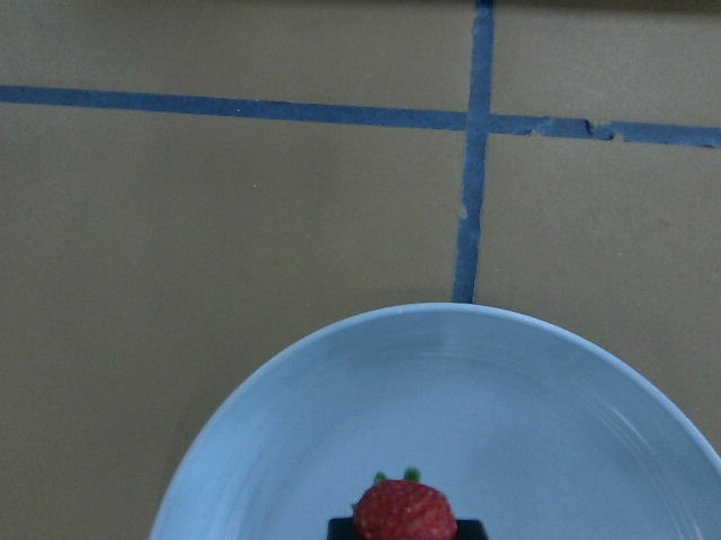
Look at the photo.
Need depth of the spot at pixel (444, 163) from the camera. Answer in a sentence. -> The distance between the lens and the spot at pixel (444, 163) is 23 cm.
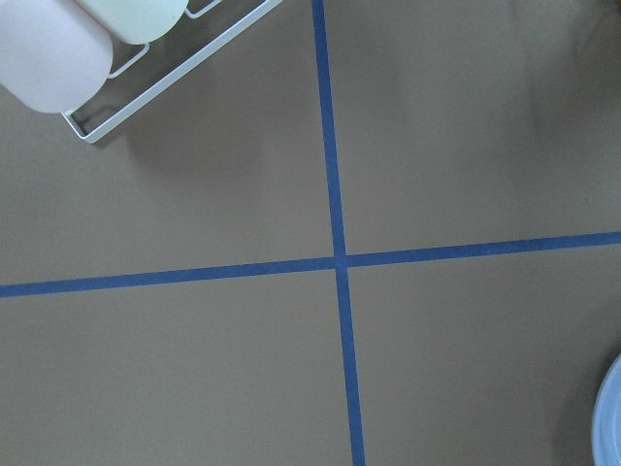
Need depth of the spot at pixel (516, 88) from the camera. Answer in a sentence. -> The distance between the lens and the spot at pixel (516, 88) is 38 cm.
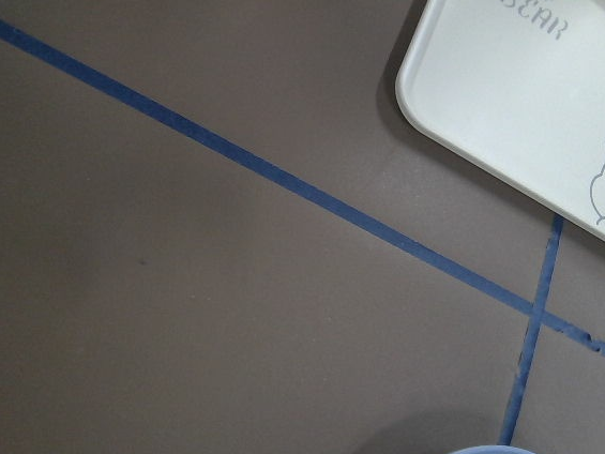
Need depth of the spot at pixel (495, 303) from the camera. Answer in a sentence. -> The distance between the lens and the spot at pixel (495, 303) is 34 cm.
